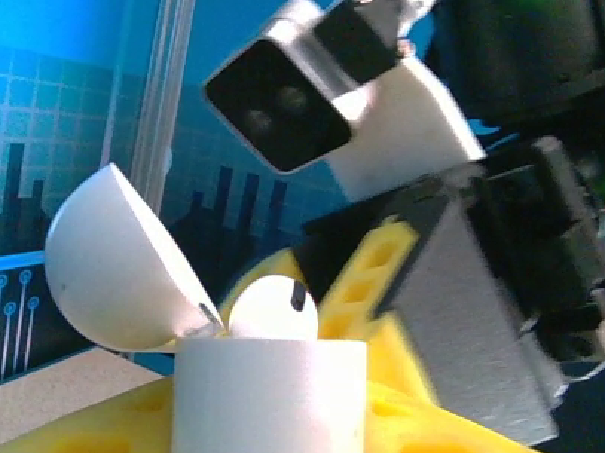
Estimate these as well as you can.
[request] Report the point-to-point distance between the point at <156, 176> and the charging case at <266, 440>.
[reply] Roughly 81.9 centimetres
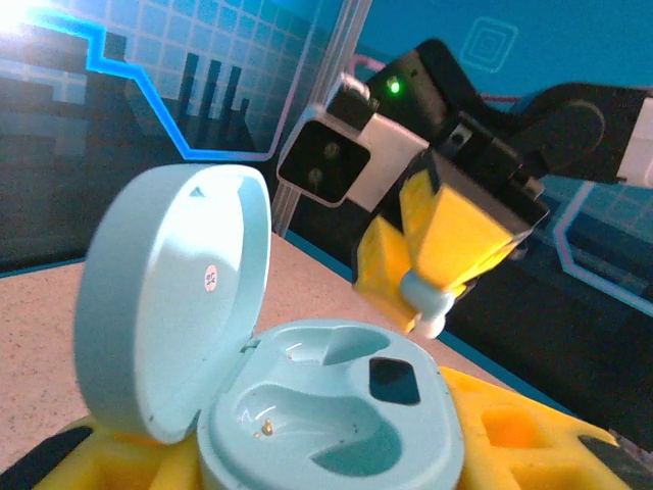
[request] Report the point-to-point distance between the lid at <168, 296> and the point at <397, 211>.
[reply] Roughly 16.8 centimetres
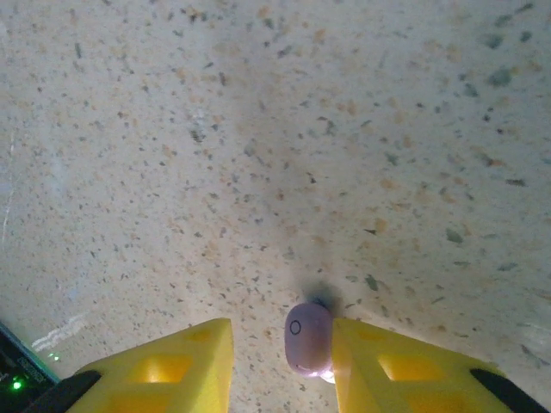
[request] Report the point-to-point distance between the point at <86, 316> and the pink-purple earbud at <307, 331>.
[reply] Roughly 18.6 centimetres
